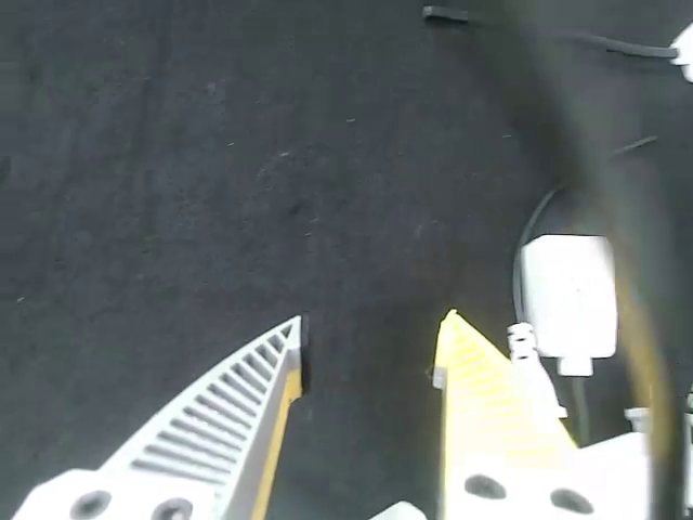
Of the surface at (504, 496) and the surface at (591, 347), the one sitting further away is the surface at (591, 347).
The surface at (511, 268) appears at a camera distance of 21.5 cm.
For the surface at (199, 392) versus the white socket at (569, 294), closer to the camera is the surface at (199, 392).
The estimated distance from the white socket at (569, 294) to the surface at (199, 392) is 15.4 cm.
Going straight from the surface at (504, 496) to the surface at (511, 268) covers 15.4 cm.
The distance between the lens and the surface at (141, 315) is 19.5 cm.
